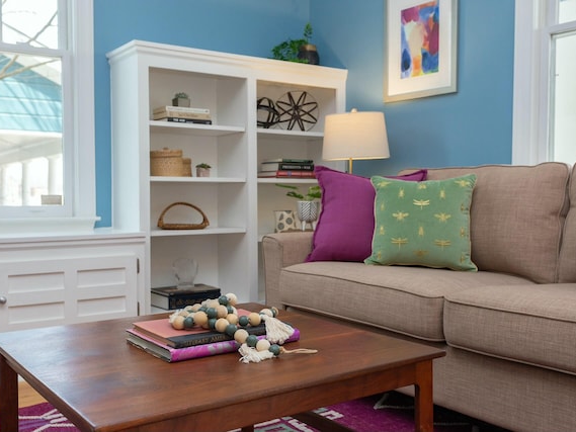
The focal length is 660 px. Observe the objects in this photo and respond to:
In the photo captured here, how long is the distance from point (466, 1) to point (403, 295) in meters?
1.91

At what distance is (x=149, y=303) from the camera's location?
331 cm

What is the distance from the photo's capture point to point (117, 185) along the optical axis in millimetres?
3556

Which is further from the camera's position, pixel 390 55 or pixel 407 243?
pixel 390 55

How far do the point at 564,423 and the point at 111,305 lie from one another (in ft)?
6.84

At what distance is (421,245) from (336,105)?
65.6 inches

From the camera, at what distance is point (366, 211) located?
9.56 ft

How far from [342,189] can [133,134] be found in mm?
1149

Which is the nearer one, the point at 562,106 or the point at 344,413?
the point at 344,413

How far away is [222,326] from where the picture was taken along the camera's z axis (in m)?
1.57

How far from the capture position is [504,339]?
6.28 ft

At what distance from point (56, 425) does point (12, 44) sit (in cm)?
206

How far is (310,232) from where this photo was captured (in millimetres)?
3122

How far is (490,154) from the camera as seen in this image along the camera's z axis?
132 inches

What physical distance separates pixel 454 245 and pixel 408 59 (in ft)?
4.97

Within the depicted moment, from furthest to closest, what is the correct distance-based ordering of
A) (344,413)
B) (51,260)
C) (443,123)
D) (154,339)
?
(443,123)
(51,260)
(344,413)
(154,339)

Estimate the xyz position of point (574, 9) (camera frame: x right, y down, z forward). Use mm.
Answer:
(1359, -980, 3117)

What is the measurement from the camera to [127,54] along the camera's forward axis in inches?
133

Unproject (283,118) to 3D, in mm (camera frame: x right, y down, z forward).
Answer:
(-26, -622, 4191)

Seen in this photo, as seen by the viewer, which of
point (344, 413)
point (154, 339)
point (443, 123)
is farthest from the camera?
point (443, 123)

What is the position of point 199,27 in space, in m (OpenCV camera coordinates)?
(-0.53, -1.13, 3.92)

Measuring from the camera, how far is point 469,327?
6.64 ft

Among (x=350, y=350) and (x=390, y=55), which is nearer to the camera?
(x=350, y=350)
